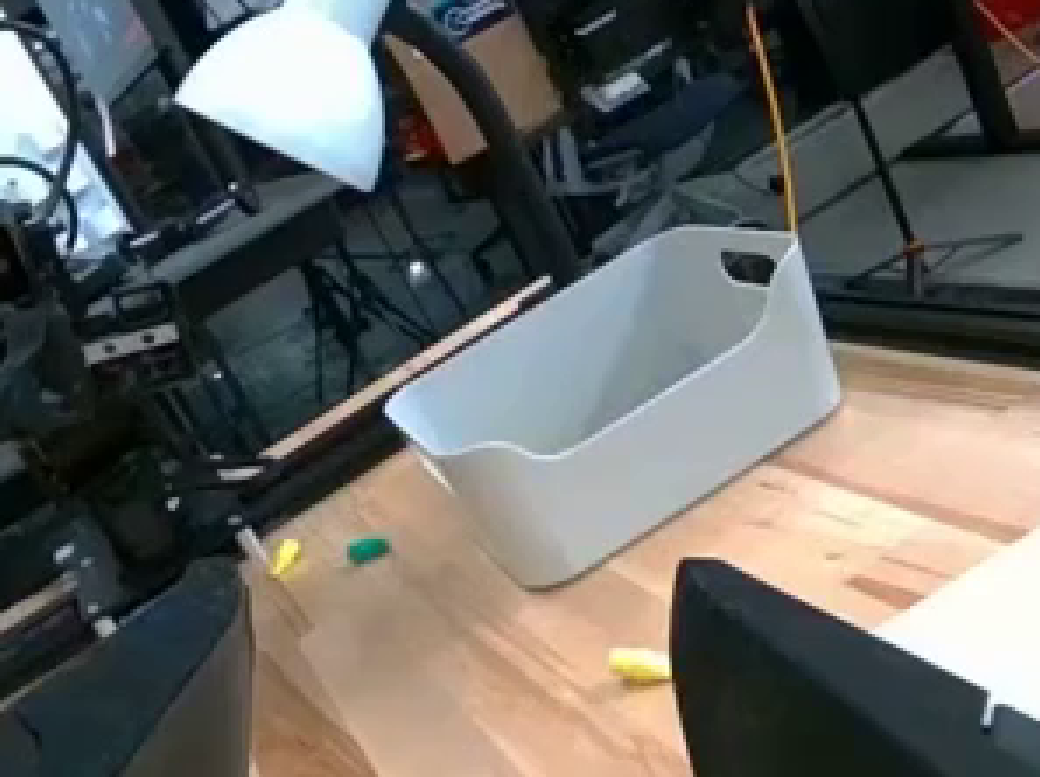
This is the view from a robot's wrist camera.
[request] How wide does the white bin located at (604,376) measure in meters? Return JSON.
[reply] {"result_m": 0.183}
